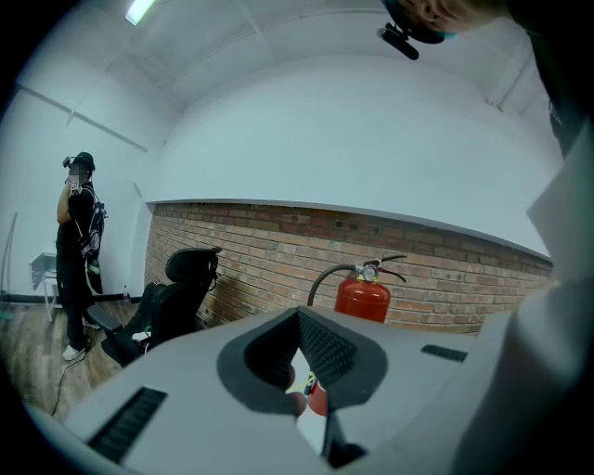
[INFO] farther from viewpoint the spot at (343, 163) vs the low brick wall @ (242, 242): The low brick wall @ (242, 242)
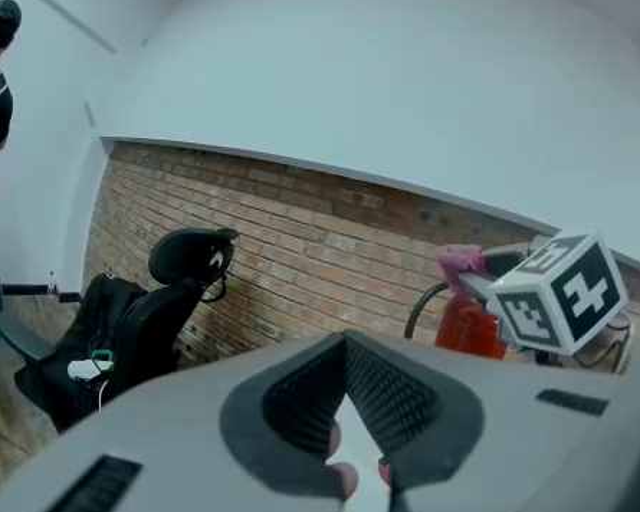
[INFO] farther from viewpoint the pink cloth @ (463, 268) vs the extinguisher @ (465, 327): The extinguisher
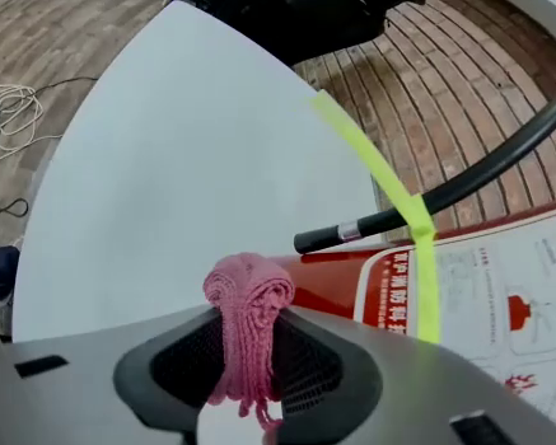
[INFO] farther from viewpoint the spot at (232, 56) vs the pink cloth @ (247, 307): The spot at (232, 56)
